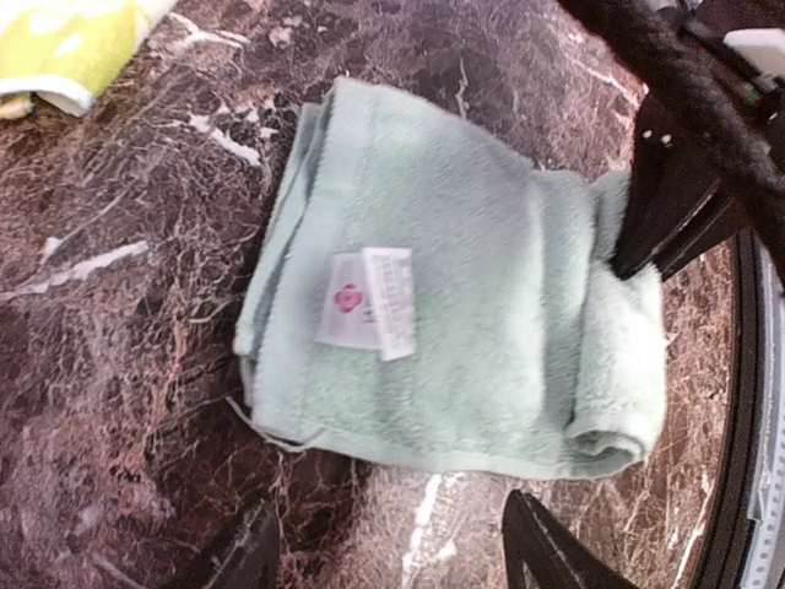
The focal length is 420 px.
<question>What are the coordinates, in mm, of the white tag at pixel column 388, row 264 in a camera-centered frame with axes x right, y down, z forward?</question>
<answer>2, -10, 134</answer>
